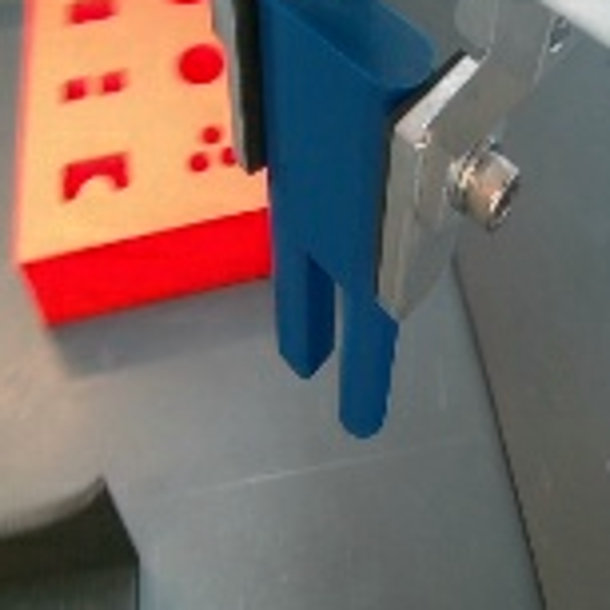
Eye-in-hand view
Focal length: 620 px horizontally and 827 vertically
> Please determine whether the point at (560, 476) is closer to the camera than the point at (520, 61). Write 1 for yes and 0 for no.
0
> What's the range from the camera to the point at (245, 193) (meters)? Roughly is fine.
about 0.38 meters
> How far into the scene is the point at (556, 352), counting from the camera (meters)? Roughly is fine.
about 0.34 meters
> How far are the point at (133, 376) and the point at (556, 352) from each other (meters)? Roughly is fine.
about 0.25 meters
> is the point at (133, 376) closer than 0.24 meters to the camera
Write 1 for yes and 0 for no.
0
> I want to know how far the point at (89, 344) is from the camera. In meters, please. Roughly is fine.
about 0.39 meters
